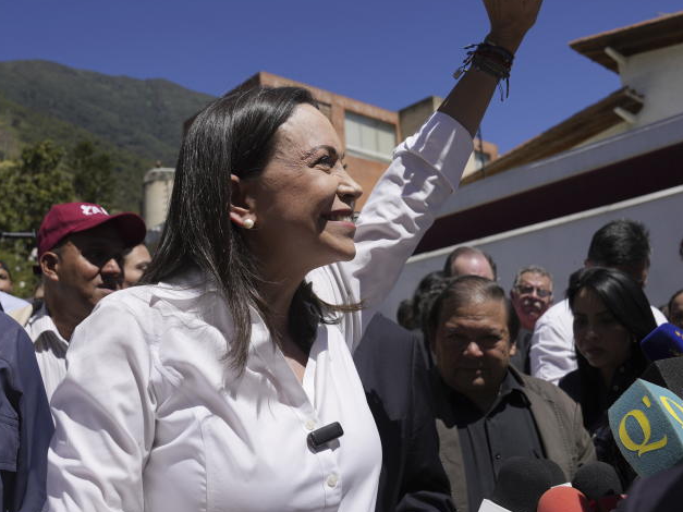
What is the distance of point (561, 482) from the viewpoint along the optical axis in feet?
7.66

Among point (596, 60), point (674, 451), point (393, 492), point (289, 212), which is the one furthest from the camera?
point (596, 60)

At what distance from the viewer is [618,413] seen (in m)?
1.86

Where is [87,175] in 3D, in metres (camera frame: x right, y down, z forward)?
(-10.19, -3.22, 32.78)

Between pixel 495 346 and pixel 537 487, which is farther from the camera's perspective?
pixel 495 346

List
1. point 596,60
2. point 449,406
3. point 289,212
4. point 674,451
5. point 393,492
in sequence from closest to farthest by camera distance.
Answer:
point 674,451
point 289,212
point 393,492
point 449,406
point 596,60

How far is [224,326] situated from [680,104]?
2227 cm

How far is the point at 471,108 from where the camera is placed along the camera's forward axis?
2458mm

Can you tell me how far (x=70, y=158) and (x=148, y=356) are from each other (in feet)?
118

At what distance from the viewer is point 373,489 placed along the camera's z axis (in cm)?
192

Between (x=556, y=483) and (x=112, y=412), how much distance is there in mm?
1291

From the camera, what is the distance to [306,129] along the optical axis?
211 centimetres

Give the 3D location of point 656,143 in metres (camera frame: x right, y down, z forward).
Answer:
(6.38, -2.29, 16.61)

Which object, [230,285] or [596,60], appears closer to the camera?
[230,285]

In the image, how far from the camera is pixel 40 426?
216 cm

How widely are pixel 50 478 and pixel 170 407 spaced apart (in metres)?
0.27

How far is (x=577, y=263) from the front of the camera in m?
17.3

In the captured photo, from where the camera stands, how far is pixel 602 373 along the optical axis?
389 centimetres

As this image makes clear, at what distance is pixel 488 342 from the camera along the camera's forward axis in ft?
12.2

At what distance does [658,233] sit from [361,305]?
49.4 ft

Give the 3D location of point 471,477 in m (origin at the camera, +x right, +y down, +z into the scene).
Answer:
(0.53, 0.91, 3.36)

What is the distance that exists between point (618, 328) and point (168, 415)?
2.64m

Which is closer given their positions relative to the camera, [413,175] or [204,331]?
[204,331]
